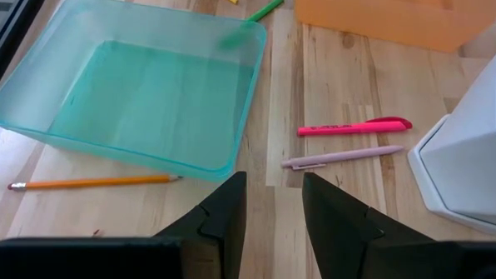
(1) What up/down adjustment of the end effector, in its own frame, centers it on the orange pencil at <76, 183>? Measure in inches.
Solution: The up/down move of the end effector in its own frame that lines it up with the orange pencil at <76, 183> is 3.7 in down.
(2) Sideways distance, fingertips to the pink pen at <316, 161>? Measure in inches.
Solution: Approximately 2.4 in right.
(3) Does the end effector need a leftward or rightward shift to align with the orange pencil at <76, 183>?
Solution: Left, as far as I can tell.
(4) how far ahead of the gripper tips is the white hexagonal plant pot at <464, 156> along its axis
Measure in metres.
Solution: Estimated 0.105 m.
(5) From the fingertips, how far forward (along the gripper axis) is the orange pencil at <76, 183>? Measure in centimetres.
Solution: Roughly 16.7 cm.
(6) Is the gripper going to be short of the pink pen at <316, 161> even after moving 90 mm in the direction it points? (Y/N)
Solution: Y
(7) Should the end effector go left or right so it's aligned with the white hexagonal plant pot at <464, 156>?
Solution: For the white hexagonal plant pot at <464, 156>, it's right.
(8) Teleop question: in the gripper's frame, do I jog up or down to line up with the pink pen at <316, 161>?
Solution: In gripper coordinates, the vertical direction toward the pink pen at <316, 161> is down.
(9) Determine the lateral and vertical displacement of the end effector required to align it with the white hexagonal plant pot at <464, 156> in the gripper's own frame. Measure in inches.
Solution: The alignment correction needed for the white hexagonal plant pot at <464, 156> in the gripper frame is 6.4 in right and 1.3 in down.
